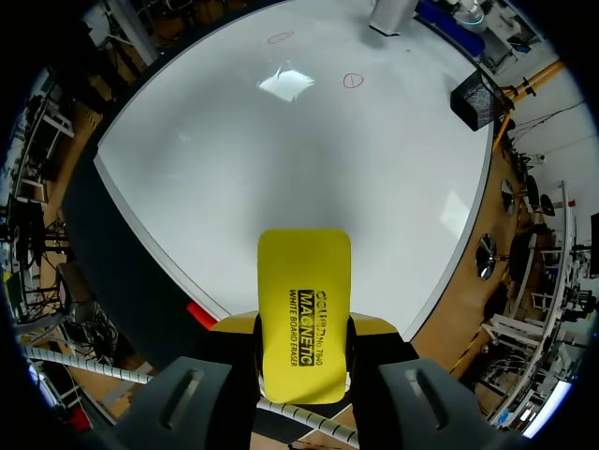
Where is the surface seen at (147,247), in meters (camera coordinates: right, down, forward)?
(-0.192, 0.022, 0.185)

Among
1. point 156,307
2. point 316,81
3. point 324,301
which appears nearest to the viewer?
point 324,301

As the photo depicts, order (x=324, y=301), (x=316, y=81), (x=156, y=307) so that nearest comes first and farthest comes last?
(x=324, y=301), (x=156, y=307), (x=316, y=81)

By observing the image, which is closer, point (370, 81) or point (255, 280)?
point (255, 280)

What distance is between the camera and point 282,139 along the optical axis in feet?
0.671

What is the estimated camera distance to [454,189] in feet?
0.716

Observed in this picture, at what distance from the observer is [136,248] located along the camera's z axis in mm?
183

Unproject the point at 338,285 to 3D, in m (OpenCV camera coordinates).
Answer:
(0.018, 0.030, 0.102)

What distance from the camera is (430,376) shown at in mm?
44

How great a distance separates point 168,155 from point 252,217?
145 mm

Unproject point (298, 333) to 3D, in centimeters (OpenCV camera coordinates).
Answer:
(-0.3, 5.4, 9.3)

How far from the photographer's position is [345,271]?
104mm

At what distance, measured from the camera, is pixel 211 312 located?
0.609 ft

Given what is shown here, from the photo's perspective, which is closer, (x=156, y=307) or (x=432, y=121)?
(x=156, y=307)

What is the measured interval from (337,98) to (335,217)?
157mm

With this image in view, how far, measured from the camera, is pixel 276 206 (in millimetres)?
199

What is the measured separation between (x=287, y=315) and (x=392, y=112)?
0.892 feet

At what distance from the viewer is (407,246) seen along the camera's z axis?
207 mm

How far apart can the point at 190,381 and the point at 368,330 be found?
8.3cm

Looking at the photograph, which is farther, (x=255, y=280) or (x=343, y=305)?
(x=255, y=280)

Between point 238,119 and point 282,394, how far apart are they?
10.44 inches

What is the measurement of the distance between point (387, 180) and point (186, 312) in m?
0.279

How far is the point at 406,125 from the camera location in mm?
218
